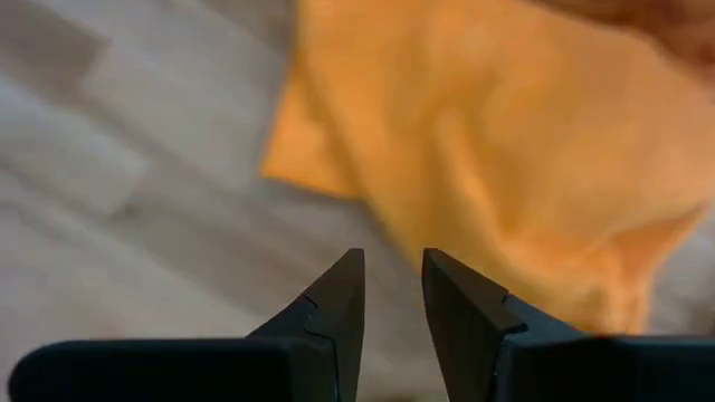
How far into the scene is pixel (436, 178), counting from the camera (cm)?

About 18.4 centimetres.

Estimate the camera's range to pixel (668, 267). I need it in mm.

About 226 millimetres.

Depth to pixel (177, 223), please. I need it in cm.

About 19.7 centimetres.

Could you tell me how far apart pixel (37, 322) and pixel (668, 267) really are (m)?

About 0.368 metres.

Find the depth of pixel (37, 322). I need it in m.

About 0.190 metres.

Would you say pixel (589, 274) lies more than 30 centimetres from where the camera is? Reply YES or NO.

NO.

